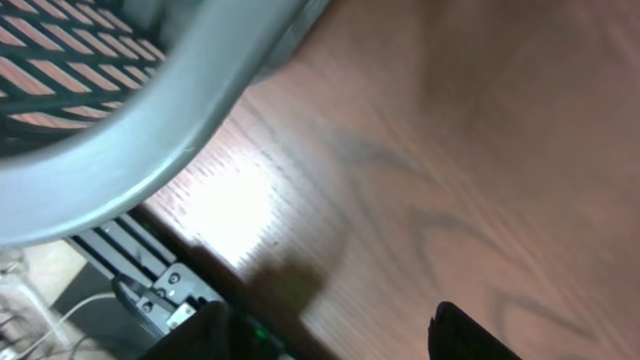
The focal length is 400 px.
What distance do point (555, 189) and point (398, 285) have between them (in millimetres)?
168

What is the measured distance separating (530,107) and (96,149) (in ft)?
1.122

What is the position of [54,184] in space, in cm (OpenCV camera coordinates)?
(-8.7, 0.2, 13.1)

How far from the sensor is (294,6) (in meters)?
0.119

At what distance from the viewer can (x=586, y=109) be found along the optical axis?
0.346 m

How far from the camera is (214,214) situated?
373 millimetres

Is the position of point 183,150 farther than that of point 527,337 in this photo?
No

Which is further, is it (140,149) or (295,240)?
(295,240)

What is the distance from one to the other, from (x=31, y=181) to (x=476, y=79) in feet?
1.074

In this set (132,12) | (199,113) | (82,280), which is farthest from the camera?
(82,280)

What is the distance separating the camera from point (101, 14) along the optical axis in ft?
1.004

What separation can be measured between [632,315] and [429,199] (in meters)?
0.227

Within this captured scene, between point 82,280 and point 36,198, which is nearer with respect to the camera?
point 36,198

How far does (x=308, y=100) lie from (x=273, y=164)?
0.066 meters

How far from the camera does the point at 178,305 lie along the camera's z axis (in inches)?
14.09

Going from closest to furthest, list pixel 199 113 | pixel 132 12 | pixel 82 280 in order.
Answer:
pixel 199 113, pixel 132 12, pixel 82 280

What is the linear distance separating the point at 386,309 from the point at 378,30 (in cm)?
25.5

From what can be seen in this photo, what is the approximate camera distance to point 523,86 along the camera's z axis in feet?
1.132

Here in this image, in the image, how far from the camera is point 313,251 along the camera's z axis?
0.374m

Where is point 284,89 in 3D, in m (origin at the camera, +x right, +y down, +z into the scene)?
(-0.031, -0.080, 0.353)

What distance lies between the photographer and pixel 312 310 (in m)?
0.383

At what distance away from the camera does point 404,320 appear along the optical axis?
38.1 centimetres

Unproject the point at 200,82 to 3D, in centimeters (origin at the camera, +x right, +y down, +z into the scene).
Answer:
(-3.6, -2.9, 12.2)
